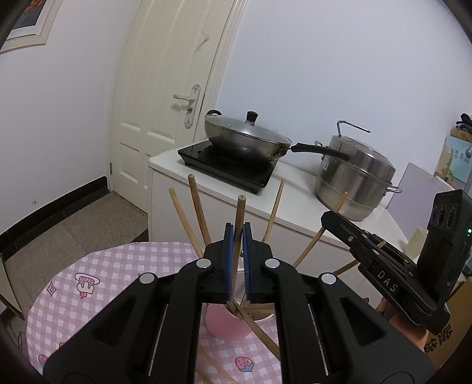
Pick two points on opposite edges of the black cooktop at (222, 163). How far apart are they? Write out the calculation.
Physical size ~ 28.2 cm
Opposite edges: (178, 150), (269, 178)
Size in pixels = sqrt((269 - 178)**2 + (178 - 150)**2) = 95 px
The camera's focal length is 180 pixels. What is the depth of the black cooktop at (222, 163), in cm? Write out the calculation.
Depth = focal length * physical size / size in pixels = 180 * 28.2 / 95 = 53.4 cm
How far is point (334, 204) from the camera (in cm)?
53.1
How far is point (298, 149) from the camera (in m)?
0.509
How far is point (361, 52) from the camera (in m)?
0.546
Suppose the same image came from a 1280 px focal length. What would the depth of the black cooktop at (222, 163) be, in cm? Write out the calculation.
Depth = focal length * physical size / size in pixels = 1280 * 28.2 / 95 = 380.0 cm
